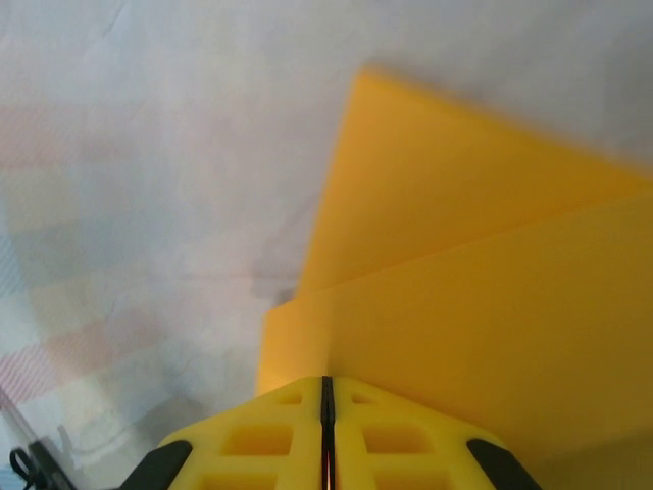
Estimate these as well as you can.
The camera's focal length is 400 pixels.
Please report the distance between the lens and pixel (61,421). 13.0 inches
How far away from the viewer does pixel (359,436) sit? 2.5 inches
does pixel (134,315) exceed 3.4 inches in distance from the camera yes
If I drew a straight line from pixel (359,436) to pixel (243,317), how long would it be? 2.4 inches
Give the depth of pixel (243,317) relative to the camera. 4.6 inches
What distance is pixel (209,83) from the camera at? 3.9 inches
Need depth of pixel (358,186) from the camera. 3.1 inches
